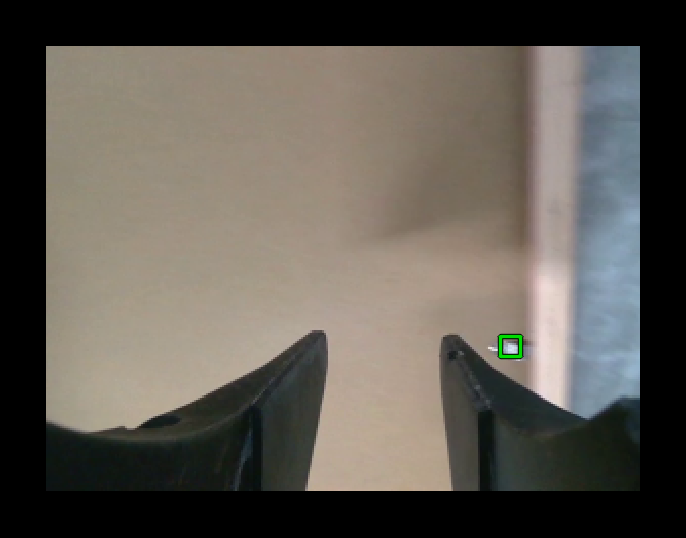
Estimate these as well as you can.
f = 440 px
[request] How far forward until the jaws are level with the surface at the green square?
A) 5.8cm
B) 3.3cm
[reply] B
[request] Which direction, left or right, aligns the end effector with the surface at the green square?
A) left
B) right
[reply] B
